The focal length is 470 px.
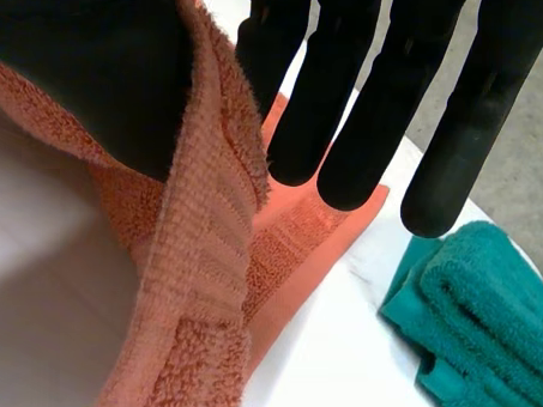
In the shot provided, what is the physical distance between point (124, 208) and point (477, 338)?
0.197 metres

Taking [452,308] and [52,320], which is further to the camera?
[452,308]

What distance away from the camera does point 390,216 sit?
40.5 cm

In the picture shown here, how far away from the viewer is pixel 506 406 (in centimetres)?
24.6

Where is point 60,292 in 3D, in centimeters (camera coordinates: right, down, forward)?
(-7.7, 3.3, 17.2)

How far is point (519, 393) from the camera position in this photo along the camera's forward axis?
248 millimetres

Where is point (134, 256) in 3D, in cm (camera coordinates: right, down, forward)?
(-5.8, 2.3, 20.1)

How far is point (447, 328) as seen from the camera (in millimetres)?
260

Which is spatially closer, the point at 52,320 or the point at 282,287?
the point at 52,320

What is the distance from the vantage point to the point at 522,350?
24.6 cm

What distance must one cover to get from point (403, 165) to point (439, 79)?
15.0cm

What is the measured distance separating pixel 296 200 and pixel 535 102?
426mm

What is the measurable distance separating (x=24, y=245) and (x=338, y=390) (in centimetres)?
15.2

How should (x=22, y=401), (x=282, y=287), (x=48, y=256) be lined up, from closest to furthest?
(x=22, y=401) < (x=48, y=256) < (x=282, y=287)

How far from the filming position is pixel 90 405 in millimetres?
152

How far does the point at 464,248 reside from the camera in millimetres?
308

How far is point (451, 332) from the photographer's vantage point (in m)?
0.259

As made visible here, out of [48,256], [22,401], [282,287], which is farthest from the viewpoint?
[282,287]

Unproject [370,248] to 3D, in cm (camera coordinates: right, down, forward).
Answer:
(7.2, 3.3, 34.2)

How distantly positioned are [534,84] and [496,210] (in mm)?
169

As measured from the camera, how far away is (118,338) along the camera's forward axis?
173 millimetres

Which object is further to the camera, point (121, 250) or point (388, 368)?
point (388, 368)

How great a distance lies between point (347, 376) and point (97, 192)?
5.86 inches
